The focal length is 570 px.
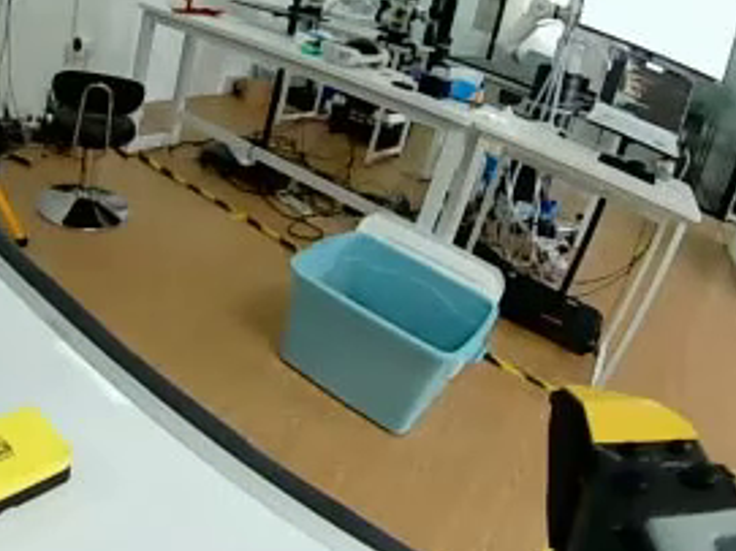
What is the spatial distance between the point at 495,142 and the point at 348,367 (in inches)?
31.48

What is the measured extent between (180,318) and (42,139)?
1.431 meters

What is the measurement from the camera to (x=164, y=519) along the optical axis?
312 millimetres

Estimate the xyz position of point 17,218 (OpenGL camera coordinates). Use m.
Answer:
(-1.215, 0.160, -1.730)

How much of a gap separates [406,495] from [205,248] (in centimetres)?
118.9

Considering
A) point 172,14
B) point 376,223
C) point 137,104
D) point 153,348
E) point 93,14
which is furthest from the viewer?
point 93,14

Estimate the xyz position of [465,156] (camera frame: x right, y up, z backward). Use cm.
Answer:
(34.0, 39.1, -190.9)

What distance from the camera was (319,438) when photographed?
1.472 metres

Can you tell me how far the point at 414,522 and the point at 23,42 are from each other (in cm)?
262.7

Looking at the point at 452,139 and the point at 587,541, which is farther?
the point at 452,139

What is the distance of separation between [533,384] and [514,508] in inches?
23.08

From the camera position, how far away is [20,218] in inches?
71.13

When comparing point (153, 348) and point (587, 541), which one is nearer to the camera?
point (587, 541)

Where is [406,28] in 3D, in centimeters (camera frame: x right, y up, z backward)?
(25.7, 137.0, -303.2)

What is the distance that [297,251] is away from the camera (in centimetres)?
227.3

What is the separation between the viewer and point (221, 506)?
337 mm

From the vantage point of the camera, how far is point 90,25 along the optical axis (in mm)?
2546

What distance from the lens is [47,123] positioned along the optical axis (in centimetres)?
235.3

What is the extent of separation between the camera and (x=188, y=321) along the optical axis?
1.696 m

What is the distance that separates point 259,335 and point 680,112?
1.691 meters

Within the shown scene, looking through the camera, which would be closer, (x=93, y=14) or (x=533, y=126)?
(x=533, y=126)

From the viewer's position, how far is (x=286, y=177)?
111.77 inches

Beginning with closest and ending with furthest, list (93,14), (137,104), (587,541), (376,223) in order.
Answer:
1. (587,541)
2. (137,104)
3. (376,223)
4. (93,14)
